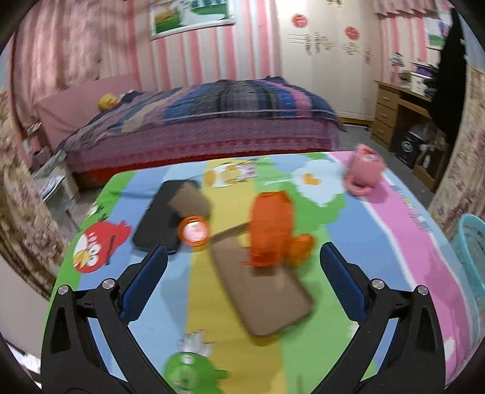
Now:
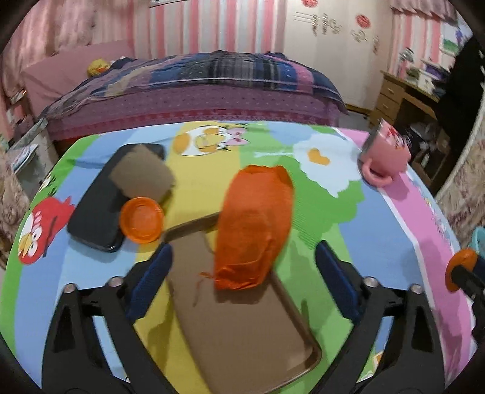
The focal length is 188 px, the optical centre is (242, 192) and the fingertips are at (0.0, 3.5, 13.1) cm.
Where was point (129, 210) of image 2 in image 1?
[184, 225]
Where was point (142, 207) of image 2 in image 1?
[193, 223]
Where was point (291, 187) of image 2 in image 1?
[290, 204]
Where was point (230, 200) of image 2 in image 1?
[252, 215]
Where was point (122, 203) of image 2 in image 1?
[179, 221]
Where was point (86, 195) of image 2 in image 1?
[145, 218]
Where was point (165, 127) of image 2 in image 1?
[193, 165]
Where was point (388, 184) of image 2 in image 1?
[368, 193]
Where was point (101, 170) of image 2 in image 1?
[153, 200]
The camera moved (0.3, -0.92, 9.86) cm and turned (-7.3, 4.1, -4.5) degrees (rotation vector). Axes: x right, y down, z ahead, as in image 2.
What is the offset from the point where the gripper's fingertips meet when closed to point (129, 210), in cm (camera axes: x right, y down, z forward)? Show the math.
In image 1: (184, 225)
Lens distortion: too large to triangulate
Depth by eye ≈ 14.1 cm
Right of the camera ≈ -9.8 cm
Down from the camera ≈ 1.6 cm
From the fingertips = (right, down, depth) − fingertips = (-9.8, 1.6, 14.1) − (0.0, 3.5, 13.1) = (-9.8, -1.9, 1.0) cm
Would closing now pinch that exact spot? no
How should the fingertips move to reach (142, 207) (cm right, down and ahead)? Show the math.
In image 1: (193, 223)
Lens distortion: too large to triangulate
Depth by eye ≈ 14.6 cm
Right of the camera ≈ -8.7 cm
Down from the camera ≈ 1.3 cm
From the fingertips = (right, down, depth) − fingertips = (-8.7, 1.3, 14.6) − (0.0, 3.5, 13.1) = (-8.7, -2.2, 1.5) cm
Would closing now pinch that exact spot? no
